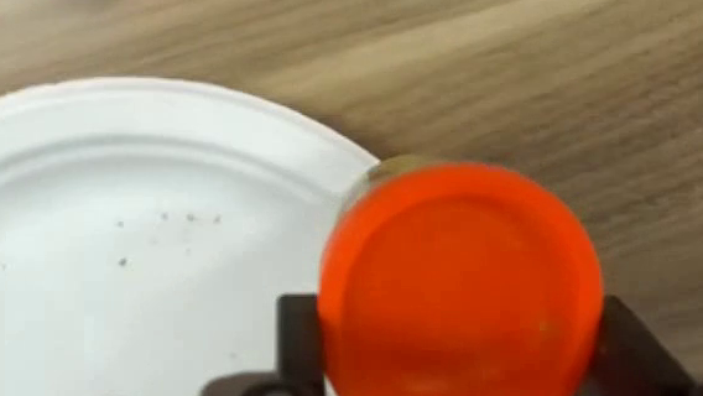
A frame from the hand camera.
1. Which object has the greater depth, the orange-lidded tub at (462, 300) or pixel (149, 354)?
Pixel (149, 354)
2. Which object has the greater depth, pixel (275, 140) or pixel (442, 340)?
Pixel (275, 140)
3. What is the distance between the orange-lidded tub at (462, 300) and pixel (149, 354), measured point to point?
Approximately 14.1 centimetres
4. what depth is pixel (89, 391) at
Approximately 27.3 centimetres
5. Can you measure pixel (442, 340) to pixel (458, 45)?
Approximately 12.0 centimetres
6. How far is pixel (163, 317) from where the picture was taken?
Approximately 26.9 centimetres
7. Give me the depth of pixel (687, 317).
Approximately 28.2 centimetres
8. Estimate the distance from the camera to pixel (458, 45).
Approximately 25.9 centimetres
